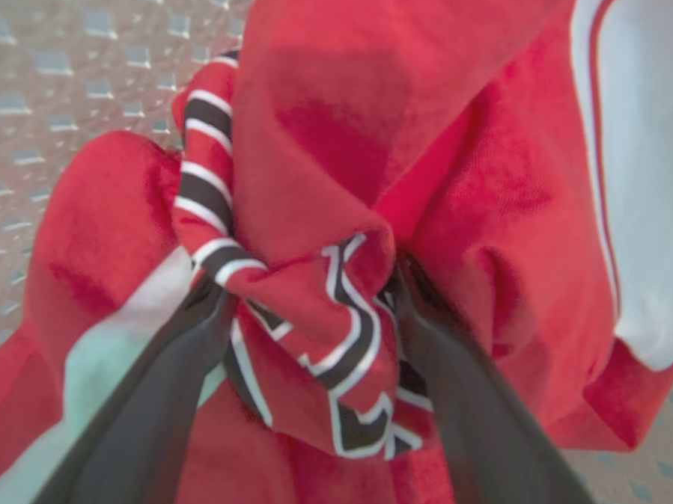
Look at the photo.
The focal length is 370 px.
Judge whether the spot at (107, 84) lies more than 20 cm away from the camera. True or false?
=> false
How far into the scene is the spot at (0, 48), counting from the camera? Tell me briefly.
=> The depth of the spot at (0, 48) is 6 cm.
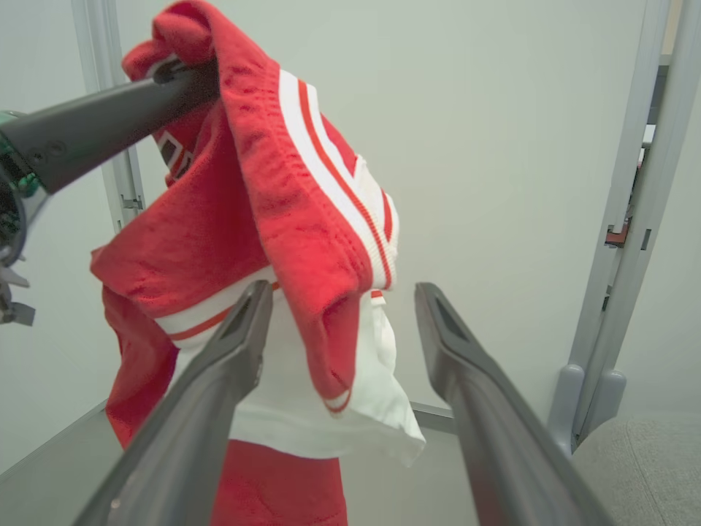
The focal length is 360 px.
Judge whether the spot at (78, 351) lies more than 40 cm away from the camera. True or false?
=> true
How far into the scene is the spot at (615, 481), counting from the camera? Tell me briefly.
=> The depth of the spot at (615, 481) is 36 cm.
